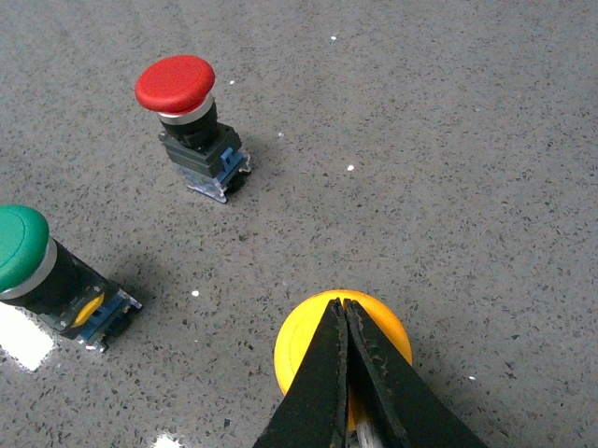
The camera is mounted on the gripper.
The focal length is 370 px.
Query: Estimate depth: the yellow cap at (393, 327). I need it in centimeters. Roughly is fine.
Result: roughly 11 centimeters
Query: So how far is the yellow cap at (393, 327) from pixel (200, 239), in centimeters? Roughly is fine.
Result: roughly 14 centimeters
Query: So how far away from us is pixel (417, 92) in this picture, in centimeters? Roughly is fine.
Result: roughly 26 centimeters
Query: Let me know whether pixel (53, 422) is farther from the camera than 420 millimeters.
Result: no
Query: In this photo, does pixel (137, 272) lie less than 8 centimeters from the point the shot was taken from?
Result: no
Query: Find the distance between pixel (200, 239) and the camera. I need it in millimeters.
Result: roughly 216 millimeters
